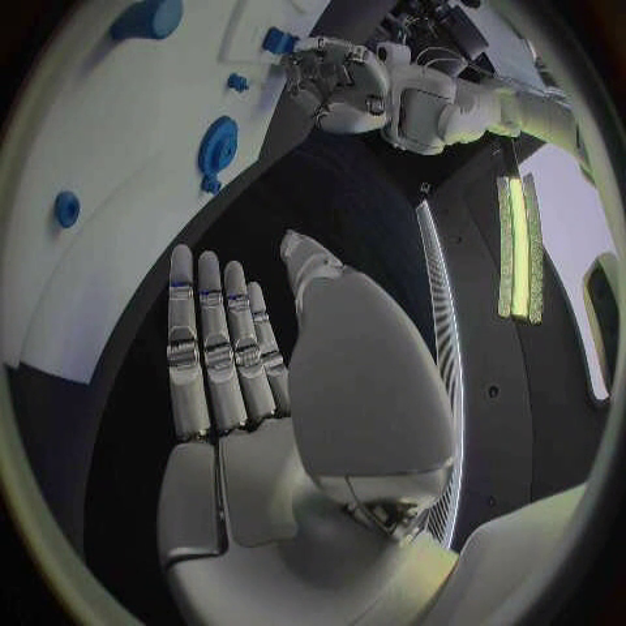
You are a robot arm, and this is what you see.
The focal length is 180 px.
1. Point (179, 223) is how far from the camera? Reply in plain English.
Point (179, 223) is at a depth of 17.5 centimeters.
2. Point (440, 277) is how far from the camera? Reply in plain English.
Point (440, 277) is at a depth of 143.8 centimeters.
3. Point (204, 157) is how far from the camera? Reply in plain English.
Point (204, 157) is at a depth of 13.9 centimeters.
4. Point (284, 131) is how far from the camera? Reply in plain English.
Point (284, 131) is at a depth of 34.7 centimeters.
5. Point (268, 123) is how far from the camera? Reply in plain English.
Point (268, 123) is at a depth of 23.6 centimeters.
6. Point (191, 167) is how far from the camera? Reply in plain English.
Point (191, 167) is at a depth of 13.9 centimeters.
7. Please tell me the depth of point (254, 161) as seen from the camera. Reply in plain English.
Looking through the camera, point (254, 161) is about 29.5 centimeters away.
